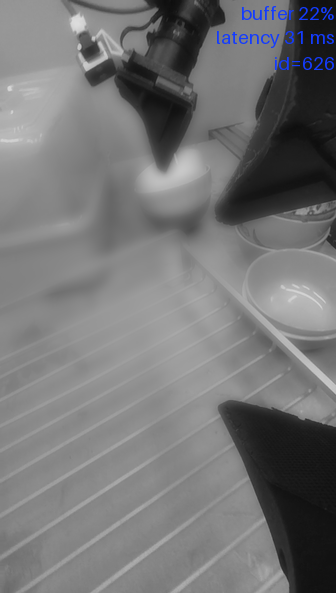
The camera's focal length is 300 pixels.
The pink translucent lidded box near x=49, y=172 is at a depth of 31.2 cm.
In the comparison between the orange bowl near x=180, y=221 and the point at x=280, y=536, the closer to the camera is the point at x=280, y=536.
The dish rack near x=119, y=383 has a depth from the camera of 32.3 cm.
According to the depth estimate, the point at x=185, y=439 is 26.8 cm from the camera.
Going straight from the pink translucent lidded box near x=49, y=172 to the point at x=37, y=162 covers 1.4 cm.
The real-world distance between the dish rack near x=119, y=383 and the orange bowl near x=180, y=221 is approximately 24.7 cm.
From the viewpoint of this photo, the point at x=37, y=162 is 30.2 cm away.
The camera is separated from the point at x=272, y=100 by 7.7 cm.
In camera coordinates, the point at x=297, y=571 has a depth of 5.7 cm.
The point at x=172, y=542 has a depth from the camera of 22.3 cm.
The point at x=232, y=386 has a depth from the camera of 30.1 cm.
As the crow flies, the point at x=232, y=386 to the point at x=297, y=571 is 25.0 cm.
